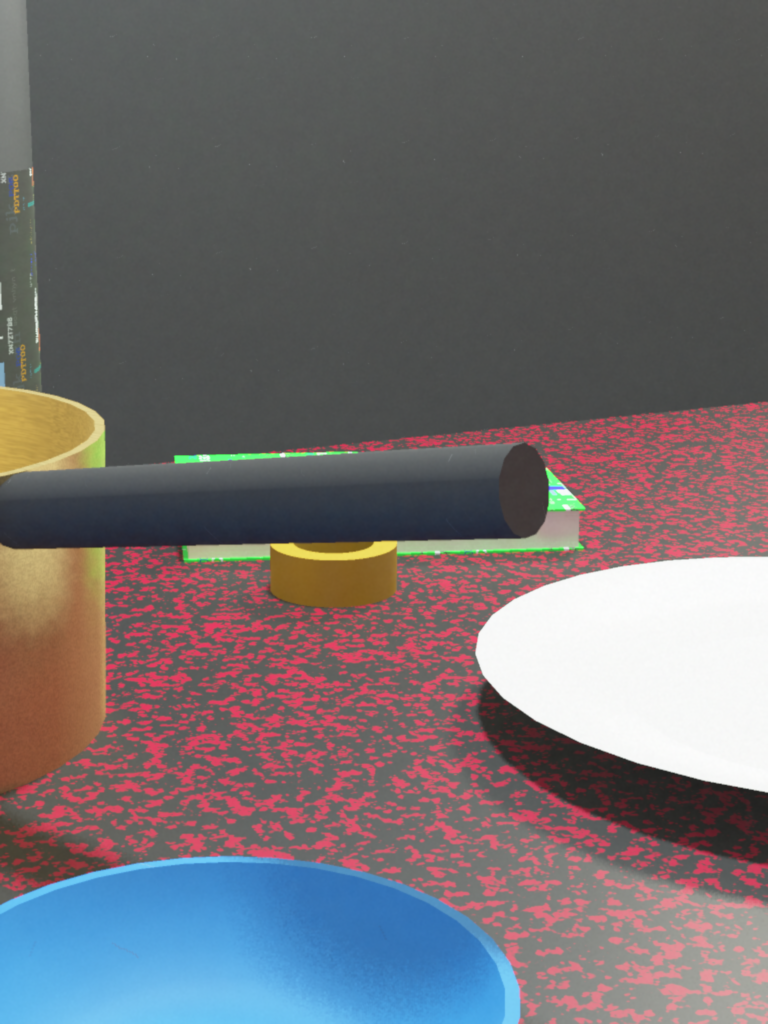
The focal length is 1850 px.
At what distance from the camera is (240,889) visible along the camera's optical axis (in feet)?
1.43

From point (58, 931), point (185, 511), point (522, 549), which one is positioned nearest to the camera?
point (58, 931)

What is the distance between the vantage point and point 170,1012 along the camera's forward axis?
0.41 m

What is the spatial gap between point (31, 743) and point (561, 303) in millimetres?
799

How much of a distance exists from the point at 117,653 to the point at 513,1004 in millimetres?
312

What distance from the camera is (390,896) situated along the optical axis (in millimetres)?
424

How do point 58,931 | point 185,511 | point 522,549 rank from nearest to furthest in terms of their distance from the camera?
point 58,931
point 185,511
point 522,549

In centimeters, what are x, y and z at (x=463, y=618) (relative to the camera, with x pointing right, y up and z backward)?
(3.0, -4.0, -70.0)

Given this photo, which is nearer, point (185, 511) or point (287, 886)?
point (287, 886)

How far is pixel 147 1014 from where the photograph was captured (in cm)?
41.1

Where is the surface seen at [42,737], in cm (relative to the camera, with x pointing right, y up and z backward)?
(-10.1, -6.7, -54.8)

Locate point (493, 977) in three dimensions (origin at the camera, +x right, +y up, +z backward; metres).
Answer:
(0.023, -0.098, -0.388)

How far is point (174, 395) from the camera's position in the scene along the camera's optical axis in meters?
1.17

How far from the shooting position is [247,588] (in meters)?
0.73

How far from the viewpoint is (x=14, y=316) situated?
2.648 feet

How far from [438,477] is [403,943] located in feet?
0.35

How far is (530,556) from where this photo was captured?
783 mm

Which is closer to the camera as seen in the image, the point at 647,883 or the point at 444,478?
the point at 444,478

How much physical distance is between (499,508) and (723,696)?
0.22 metres

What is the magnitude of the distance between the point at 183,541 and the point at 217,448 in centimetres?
71.3

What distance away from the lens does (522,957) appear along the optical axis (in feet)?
1.47

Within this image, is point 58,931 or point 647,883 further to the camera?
point 647,883

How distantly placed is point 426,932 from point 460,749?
16.2cm
